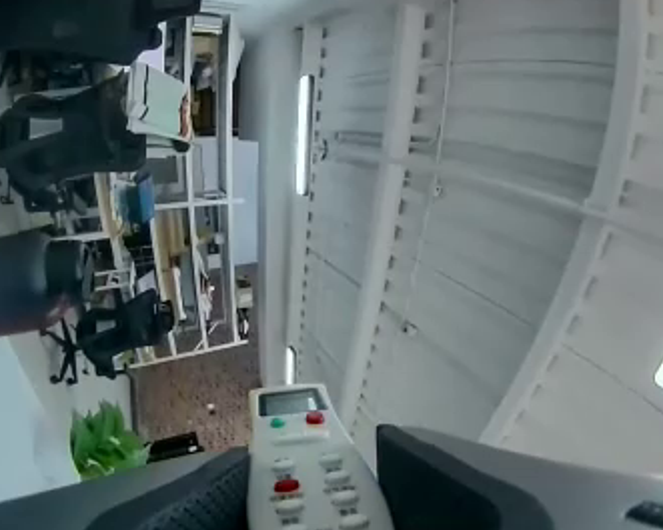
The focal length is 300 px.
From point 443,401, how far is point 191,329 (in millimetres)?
3352

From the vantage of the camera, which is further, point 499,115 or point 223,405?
point 223,405

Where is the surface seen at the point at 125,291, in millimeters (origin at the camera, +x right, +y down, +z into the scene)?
(-2112, 245, 2700)

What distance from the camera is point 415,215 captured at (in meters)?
2.418

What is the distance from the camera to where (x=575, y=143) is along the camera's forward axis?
1331 millimetres

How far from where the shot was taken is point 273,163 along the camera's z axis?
3.810 metres

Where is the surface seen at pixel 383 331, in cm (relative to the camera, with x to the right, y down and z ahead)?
(52.6, 65.8, 296.2)

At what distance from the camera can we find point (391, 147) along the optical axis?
2.258 meters

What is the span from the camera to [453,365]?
88.30 inches

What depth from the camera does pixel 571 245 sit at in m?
1.433

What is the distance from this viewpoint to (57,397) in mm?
1714

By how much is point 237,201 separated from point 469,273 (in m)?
2.439

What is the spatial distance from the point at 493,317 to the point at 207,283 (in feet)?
10.422

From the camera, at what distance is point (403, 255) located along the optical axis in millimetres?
2599

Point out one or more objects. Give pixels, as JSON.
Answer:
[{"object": "remote control", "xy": [313, 503]}]

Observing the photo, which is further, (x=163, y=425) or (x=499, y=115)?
(x=163, y=425)

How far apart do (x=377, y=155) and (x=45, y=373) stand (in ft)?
10.302

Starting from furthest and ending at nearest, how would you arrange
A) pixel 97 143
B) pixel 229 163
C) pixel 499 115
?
pixel 229 163, pixel 499 115, pixel 97 143
